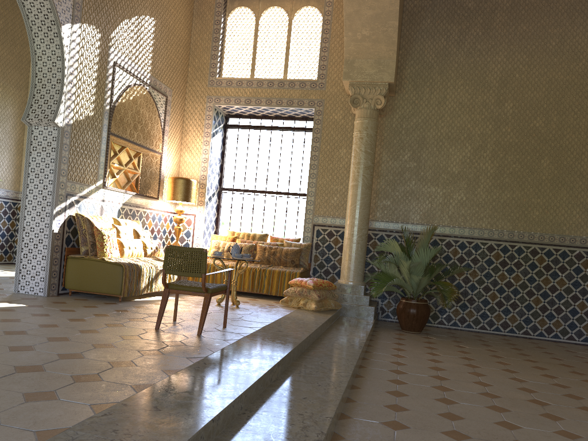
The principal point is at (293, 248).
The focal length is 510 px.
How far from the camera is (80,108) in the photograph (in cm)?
974

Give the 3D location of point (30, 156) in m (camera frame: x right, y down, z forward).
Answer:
(-4.85, -1.70, 9.37)

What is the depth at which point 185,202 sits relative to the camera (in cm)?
1364

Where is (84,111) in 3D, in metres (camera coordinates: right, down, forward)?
(-4.07, -2.67, 9.88)

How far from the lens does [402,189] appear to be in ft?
42.2

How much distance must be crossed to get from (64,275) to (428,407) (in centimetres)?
711

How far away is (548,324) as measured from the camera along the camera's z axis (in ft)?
39.7

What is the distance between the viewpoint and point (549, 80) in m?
12.1

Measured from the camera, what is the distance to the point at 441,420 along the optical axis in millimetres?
5512

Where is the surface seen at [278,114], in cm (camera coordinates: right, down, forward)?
(-43, -379, 1433)

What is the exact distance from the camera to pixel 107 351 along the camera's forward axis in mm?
5674

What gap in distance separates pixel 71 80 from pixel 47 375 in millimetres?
6716

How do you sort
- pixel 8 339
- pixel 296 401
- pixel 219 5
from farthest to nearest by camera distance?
pixel 219 5 → pixel 8 339 → pixel 296 401

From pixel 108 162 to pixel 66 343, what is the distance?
6118mm

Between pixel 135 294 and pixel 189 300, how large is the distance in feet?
4.00

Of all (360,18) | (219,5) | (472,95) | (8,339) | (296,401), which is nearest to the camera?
(296,401)

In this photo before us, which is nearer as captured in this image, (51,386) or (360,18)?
(51,386)

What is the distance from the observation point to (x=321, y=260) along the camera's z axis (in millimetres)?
13266

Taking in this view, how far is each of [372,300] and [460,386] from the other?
5988mm

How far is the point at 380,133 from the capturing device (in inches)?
511

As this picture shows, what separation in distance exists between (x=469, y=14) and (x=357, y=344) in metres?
9.05

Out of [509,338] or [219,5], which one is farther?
[219,5]

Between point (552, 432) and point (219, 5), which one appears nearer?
point (552, 432)
